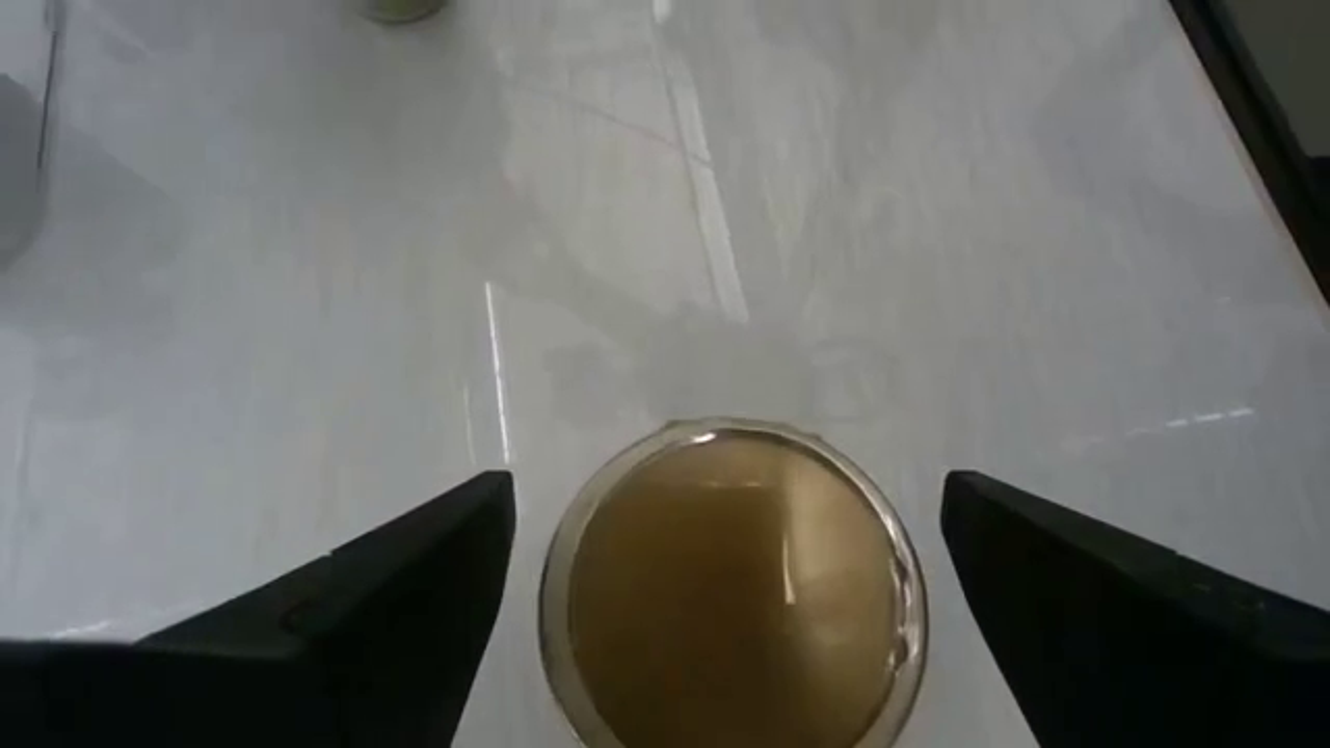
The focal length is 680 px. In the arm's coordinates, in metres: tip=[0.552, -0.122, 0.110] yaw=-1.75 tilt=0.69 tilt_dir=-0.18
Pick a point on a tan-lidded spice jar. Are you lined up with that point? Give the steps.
Tan-lidded spice jar: at (728, 605)
Where the gripper would land if lowered straight down: (733, 497)
Gap right in the picture ≈ -0.001 m
Gap up in the picture ≈ -0.016 m
Picture right, in the arm's axes = (cos(yaw), sin(yaw)) = (cos(-1.75), sin(-1.75)) = (-0.178, -0.984)
Picture up, in the arm's axes = (-sin(yaw), cos(yaw)) = (0.984, -0.178)
Move = gap right × picture right + gap up × picture up = -0.001 × (-0.178, -0.984) + (-0.016) × (0.984, -0.178) = (-0.016, 0.004) m
Target = tip + move = (0.552, -0.122) + (-0.016, 0.004) = (0.536, -0.118) m
Distance to move = √((-0.016)² + 0.004²) = 0.016 m
Lined up (within 0.02 m)? 0.016 < 0.02, so yes
